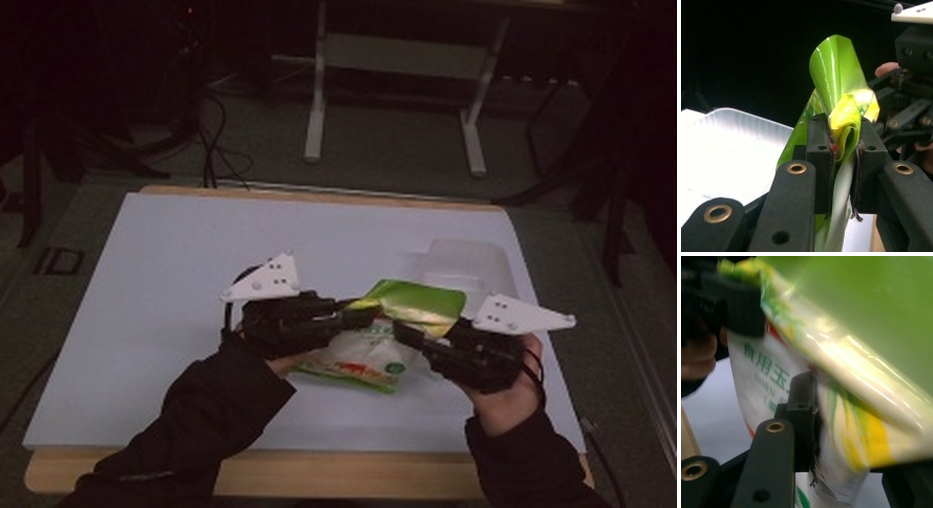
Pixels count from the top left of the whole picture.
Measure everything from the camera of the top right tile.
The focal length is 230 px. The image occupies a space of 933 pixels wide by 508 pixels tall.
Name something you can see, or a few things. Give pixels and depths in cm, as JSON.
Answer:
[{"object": "bag", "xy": [837, 67], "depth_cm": 12.6}]

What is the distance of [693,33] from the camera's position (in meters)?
1.25

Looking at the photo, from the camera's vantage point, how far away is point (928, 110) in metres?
0.17

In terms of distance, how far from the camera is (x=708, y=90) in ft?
4.59

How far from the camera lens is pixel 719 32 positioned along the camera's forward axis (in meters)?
1.21

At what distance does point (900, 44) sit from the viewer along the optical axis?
0.657 feet

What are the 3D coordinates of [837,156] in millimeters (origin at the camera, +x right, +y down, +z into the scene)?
(12, 12, 88)

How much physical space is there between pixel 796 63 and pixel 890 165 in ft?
3.50

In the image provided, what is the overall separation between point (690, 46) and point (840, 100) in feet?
4.60

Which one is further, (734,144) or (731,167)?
(734,144)

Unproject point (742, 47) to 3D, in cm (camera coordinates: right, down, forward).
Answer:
(-33.2, -40.4, 118.7)

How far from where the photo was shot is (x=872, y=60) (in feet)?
3.12

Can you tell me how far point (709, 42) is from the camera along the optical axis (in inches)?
49.42

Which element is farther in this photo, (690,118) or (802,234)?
(690,118)

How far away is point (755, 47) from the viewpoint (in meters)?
1.16

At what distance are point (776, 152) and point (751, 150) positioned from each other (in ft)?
0.16

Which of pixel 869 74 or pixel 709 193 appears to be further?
pixel 869 74
